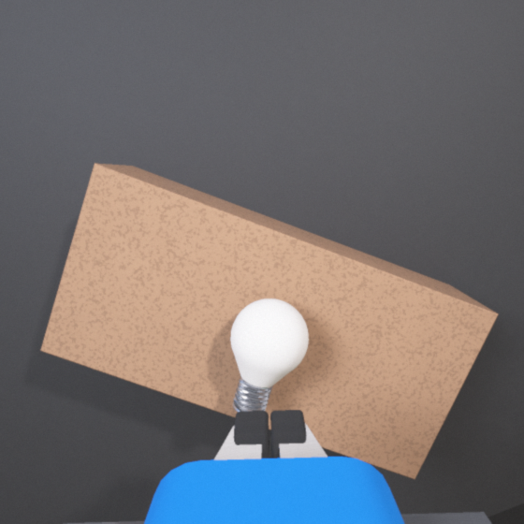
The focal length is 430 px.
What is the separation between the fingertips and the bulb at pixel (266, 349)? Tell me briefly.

approx 0.045 m

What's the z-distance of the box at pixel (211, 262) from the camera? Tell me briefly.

About 0.219 m.

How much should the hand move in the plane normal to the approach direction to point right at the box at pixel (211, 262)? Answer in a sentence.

Shift 0.028 m to the left and 0.043 m up.

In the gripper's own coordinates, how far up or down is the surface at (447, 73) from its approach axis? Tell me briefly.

Looks like 0.148 m up.

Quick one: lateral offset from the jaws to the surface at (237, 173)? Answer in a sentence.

It comes to 0.018 m to the left.

